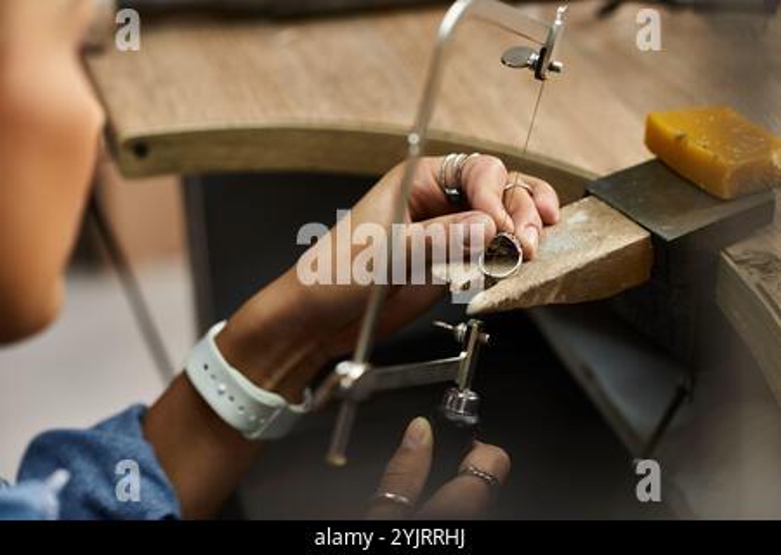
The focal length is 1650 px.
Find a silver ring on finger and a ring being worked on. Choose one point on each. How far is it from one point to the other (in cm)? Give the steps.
Silver ring on finger: at (450, 181), depth ≈ 76.2 cm
Ring being worked on: at (502, 255), depth ≈ 73.5 cm
Gap across the image ≈ 4.1 cm
Depth gap = 76.2 - 73.5 = 2.7 cm
Distance = √(gap across the image² + depth gap²) = √(4.1² + 2.7²) = 4.9 cm
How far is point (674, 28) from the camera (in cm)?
100.6
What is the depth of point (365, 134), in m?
0.956
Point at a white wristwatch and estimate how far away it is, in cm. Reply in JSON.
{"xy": [240, 394], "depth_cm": 82.2}
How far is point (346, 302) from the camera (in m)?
0.772
